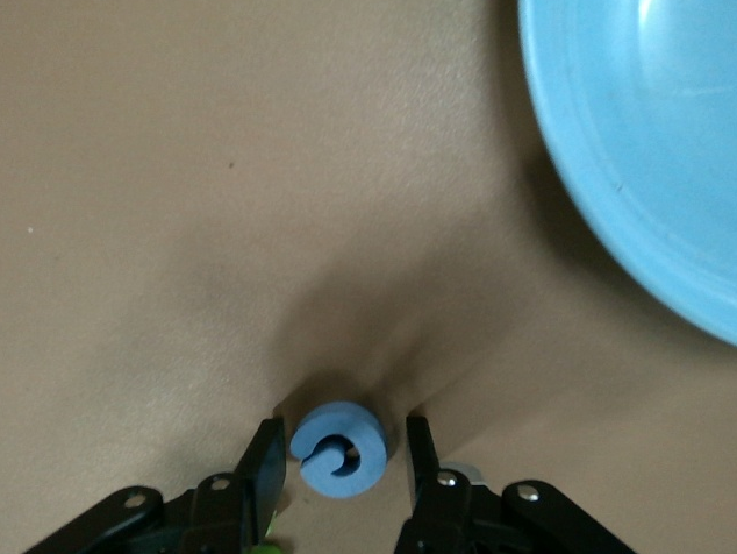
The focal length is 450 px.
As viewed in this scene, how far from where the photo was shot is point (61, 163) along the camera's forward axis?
0.148m

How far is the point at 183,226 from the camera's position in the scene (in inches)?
5.82

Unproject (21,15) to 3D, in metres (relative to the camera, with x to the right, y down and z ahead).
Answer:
(-0.108, -0.081, 0.141)

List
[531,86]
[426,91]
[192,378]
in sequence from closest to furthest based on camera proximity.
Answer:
[531,86] < [426,91] < [192,378]

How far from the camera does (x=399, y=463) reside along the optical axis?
0.510ft

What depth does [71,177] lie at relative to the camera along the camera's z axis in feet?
0.486

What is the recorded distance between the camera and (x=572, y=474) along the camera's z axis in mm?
150

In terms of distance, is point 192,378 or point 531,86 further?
point 192,378

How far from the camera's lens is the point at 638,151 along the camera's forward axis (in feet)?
0.416

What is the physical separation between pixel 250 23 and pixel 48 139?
7.7 cm

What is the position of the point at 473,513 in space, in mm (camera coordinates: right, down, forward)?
(25, 57, 108)

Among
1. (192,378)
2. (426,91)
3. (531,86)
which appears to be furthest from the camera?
(192,378)

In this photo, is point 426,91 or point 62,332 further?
point 62,332

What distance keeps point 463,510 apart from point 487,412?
2.03 inches

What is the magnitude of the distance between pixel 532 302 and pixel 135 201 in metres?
0.133

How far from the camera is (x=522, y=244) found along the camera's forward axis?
13.8 cm

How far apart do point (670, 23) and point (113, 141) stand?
0.557ft

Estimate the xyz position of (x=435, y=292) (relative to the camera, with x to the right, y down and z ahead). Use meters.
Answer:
(0.021, 0.005, 0.144)

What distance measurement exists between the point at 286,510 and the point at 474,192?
12.9 cm

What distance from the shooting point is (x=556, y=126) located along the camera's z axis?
4.43 inches

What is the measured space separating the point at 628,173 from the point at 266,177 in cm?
10.8

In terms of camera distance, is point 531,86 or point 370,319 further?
point 370,319

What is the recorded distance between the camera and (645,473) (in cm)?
14.8
